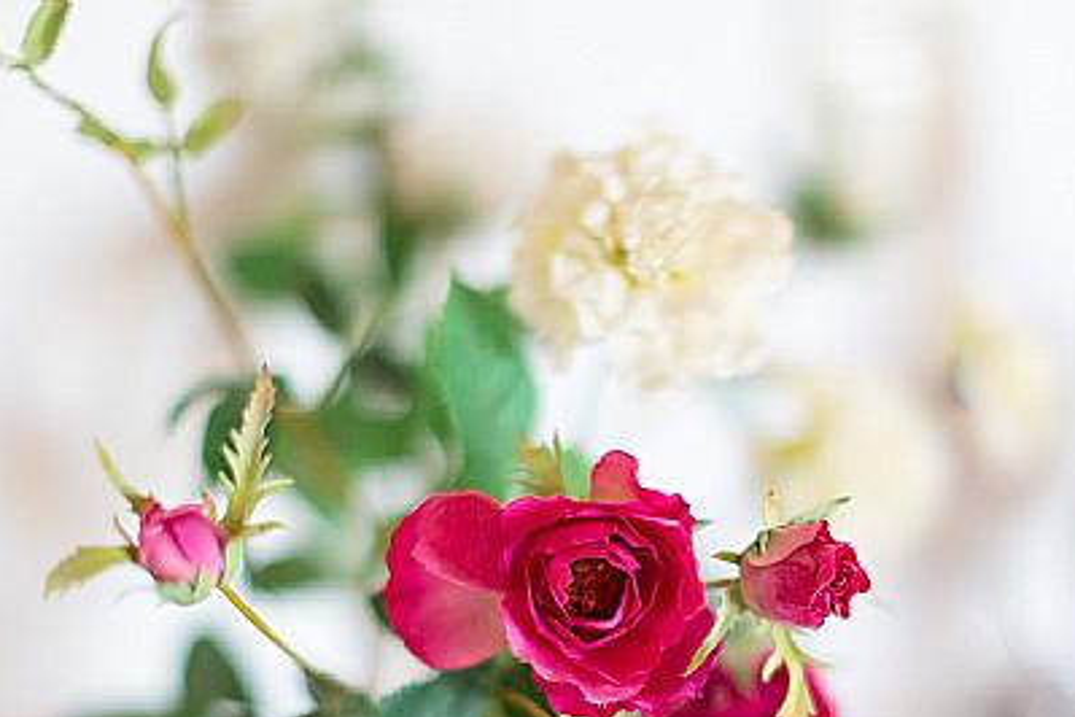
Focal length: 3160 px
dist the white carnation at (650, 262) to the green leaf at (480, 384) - 4cm.
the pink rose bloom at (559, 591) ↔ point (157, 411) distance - 23cm.
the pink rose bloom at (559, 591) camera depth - 53cm.
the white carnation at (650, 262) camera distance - 59cm.
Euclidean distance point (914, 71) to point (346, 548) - 21cm.
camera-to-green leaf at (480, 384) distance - 61cm.
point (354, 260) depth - 73cm.
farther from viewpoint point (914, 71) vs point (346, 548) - Point (914, 71).
